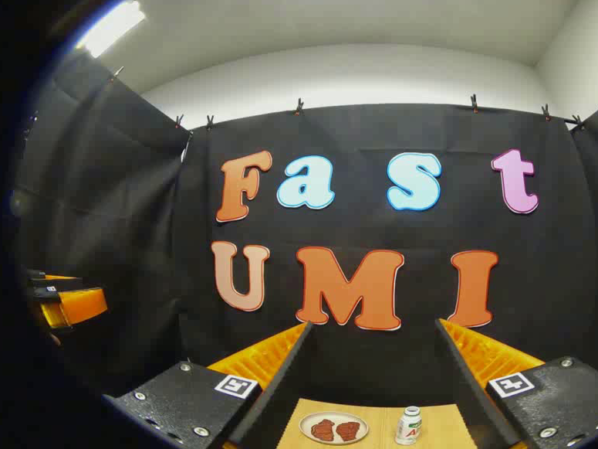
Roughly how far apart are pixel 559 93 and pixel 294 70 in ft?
7.50

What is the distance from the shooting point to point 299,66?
164.6cm

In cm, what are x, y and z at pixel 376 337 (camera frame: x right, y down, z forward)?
(22.3, 42.1, 70.0)

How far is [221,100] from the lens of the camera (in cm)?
179.3

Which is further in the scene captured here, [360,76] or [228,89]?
[228,89]

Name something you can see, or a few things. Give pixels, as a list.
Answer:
- small white bottle (408, 425)

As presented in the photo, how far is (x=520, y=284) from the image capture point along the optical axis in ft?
1.76

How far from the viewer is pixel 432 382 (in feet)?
1.93

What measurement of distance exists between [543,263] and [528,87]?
1890mm

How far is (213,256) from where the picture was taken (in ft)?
3.31

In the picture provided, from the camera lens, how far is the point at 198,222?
102.4 centimetres

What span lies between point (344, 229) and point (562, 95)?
220.9cm

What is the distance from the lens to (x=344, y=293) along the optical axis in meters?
0.76

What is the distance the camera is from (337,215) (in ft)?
2.72

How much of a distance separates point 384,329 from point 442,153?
0.73 m

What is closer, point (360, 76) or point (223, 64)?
point (360, 76)

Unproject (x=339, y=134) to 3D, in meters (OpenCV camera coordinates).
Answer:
(0.145, -0.402, 0.904)

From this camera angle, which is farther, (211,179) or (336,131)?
(211,179)
